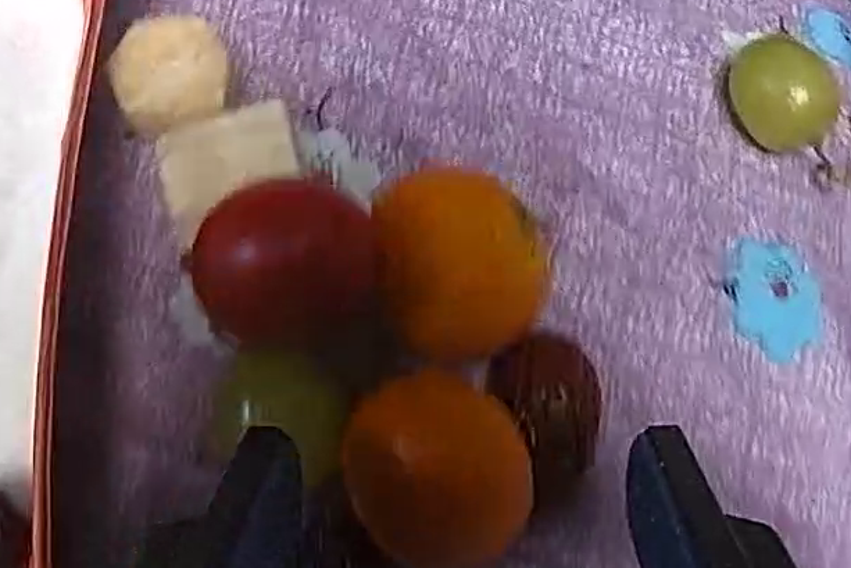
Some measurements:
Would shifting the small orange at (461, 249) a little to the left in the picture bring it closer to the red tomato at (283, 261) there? yes
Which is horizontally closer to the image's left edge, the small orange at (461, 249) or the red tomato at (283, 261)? the red tomato
